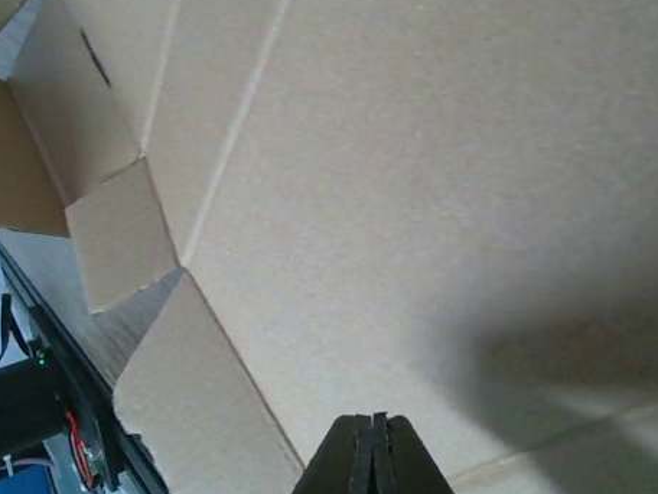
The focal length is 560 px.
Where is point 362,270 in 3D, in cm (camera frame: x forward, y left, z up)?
(11.7, -0.7, -0.5)

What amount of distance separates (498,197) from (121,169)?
0.172 m

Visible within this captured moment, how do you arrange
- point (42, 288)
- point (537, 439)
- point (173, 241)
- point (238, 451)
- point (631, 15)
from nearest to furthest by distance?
1. point (631, 15)
2. point (537, 439)
3. point (238, 451)
4. point (173, 241)
5. point (42, 288)

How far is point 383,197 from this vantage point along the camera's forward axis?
0.349 ft

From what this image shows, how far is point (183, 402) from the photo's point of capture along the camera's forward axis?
188 millimetres

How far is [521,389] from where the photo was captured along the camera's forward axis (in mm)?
91

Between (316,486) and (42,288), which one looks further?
(42,288)

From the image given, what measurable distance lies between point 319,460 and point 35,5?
274 mm

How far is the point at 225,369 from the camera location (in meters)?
0.184

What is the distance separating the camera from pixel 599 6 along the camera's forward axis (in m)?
0.066

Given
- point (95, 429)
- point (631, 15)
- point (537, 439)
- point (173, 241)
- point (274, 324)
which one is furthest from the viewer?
point (95, 429)

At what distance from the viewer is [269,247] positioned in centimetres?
14.7

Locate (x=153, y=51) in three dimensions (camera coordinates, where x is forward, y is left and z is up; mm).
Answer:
(174, 53, 60)

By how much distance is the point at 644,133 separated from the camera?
6.5 cm

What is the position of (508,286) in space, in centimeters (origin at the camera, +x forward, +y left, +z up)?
(8.8, -2.8, -0.6)

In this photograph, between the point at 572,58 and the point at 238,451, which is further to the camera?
the point at 238,451

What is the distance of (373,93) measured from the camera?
101 millimetres

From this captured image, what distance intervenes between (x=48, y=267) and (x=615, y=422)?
0.418 meters

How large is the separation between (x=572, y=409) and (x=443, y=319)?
27 mm

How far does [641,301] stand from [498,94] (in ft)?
0.114

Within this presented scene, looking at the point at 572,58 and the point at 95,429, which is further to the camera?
the point at 95,429

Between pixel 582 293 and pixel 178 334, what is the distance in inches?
5.80

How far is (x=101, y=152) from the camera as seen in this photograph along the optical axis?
0.233 metres
